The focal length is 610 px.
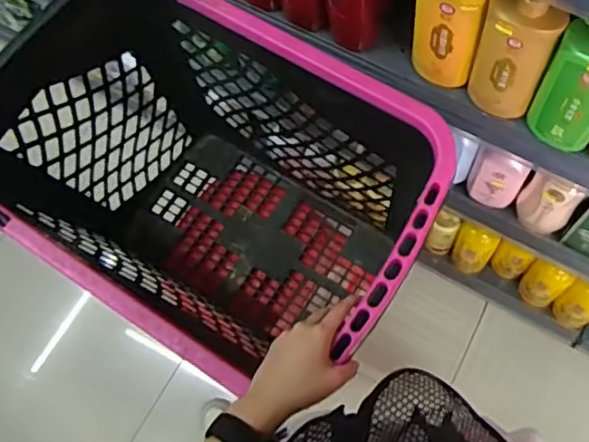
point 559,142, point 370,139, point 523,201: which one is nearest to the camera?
point 559,142

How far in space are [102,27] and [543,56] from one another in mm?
618

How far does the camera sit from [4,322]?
1.811 meters

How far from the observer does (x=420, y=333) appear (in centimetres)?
143.1

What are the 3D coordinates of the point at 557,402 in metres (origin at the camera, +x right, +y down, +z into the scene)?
(0.588, 0.401, 1.336)

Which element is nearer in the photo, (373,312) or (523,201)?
(373,312)

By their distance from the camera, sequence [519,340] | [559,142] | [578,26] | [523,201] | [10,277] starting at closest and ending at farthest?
1. [578,26]
2. [559,142]
3. [523,201]
4. [519,340]
5. [10,277]

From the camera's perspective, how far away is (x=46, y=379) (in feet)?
6.353

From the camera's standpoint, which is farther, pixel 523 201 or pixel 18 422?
pixel 18 422

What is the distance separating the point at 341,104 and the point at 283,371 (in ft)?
1.188

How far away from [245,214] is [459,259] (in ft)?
1.606

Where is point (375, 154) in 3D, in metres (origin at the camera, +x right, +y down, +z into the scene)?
(0.119, -0.097, 0.858)

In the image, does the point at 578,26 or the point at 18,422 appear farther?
the point at 18,422

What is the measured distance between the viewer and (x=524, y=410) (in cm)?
135.5

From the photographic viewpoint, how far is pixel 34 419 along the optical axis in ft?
6.191

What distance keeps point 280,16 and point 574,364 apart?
39.48 inches

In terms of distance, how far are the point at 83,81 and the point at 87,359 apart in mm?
1245

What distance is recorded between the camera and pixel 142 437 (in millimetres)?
1538

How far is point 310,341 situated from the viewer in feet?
2.058

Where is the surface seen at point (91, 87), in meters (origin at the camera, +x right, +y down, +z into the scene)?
(-0.299, -0.204, 0.941)

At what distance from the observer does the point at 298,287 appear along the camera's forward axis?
1117 millimetres

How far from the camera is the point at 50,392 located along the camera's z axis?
1.901m

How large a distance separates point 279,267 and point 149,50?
0.440 metres
